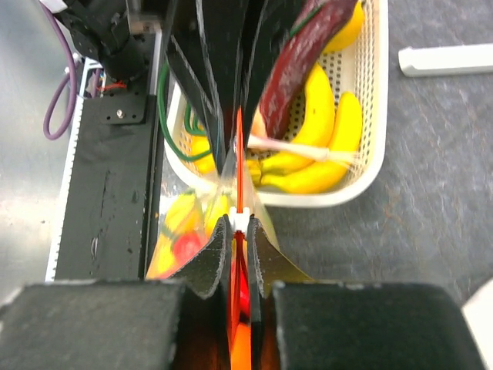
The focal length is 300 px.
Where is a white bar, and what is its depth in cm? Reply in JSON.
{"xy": [447, 58], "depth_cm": 40.8}
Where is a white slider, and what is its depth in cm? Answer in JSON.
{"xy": [240, 220], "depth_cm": 13.7}
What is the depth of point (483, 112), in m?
0.404
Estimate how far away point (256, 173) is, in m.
0.347
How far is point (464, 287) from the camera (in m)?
0.344
